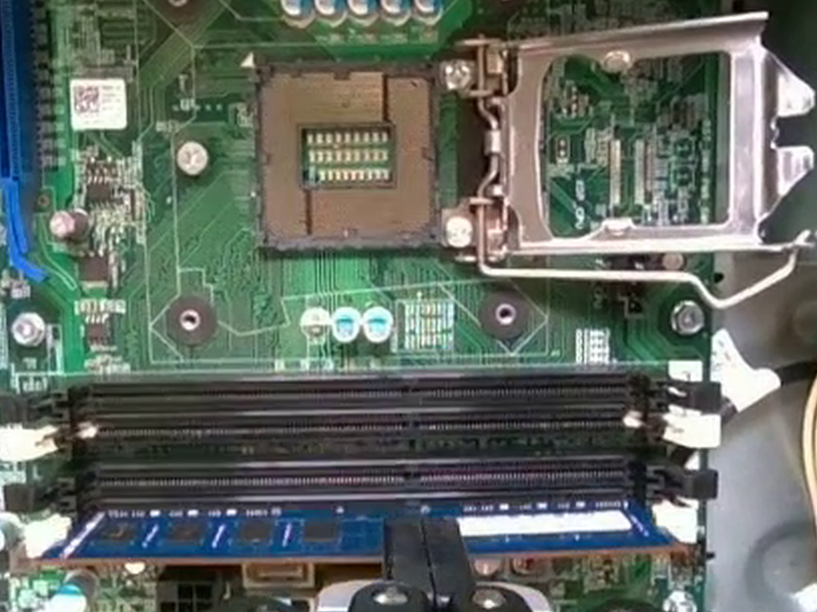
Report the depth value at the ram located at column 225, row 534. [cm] 17.8 cm
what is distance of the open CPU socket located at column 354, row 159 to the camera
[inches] 7.3 in
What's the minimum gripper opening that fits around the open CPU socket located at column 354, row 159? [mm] 40 mm
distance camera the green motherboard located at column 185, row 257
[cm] 18.8 cm
